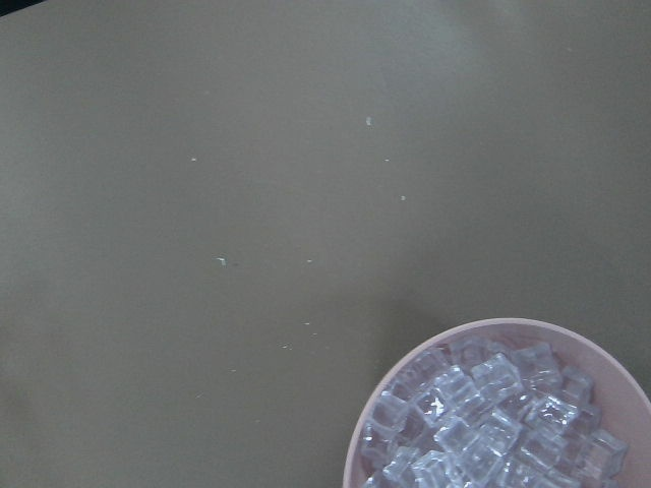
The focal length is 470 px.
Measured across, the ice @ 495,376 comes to 0.029 m.
